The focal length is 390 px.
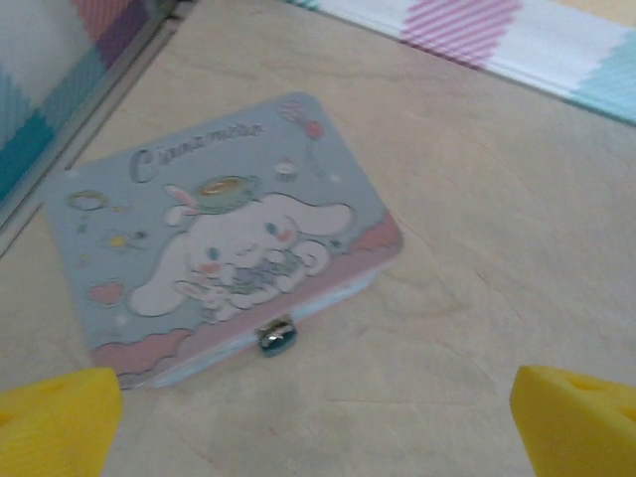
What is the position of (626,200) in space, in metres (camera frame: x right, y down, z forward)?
(0.277, -0.035, 0.341)

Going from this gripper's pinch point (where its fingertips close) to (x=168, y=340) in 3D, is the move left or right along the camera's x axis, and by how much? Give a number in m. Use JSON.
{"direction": "left", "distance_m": 0.072}

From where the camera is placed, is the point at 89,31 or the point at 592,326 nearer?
the point at 592,326

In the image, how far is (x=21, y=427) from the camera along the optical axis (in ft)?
0.214

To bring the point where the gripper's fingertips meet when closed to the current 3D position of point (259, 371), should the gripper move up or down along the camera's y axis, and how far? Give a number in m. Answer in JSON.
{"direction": "down", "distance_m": 0.053}

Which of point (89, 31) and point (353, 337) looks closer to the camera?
point (353, 337)

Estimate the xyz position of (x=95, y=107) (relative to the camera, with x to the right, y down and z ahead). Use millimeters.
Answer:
(-193, -118, 345)

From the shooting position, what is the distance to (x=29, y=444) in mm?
66

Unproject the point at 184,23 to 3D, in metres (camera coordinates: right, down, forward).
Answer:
(-0.125, -0.211, 0.377)

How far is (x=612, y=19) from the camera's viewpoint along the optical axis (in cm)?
31.5

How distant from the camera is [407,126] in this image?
351mm

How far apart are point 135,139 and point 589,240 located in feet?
1.268

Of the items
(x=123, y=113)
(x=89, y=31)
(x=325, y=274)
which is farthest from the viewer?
(x=89, y=31)

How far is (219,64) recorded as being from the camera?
0.359m

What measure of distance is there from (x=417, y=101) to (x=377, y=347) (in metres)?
0.229

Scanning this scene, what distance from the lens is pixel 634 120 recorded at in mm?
377

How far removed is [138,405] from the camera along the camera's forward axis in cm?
24.8

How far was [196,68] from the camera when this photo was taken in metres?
0.356

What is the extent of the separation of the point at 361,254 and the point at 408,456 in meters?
0.140

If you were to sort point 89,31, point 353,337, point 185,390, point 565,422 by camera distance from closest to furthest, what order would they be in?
1. point 565,422
2. point 185,390
3. point 353,337
4. point 89,31

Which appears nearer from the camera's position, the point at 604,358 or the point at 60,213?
the point at 60,213

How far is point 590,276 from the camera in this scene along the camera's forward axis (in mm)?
309

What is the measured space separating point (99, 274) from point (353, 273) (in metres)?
0.133

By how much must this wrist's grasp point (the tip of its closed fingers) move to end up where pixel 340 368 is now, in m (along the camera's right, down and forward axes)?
(0.018, 0.053, 0.174)

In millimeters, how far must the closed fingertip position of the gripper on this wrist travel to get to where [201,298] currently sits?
123

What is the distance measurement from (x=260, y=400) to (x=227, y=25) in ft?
1.125

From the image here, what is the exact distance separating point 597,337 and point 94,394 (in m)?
0.337
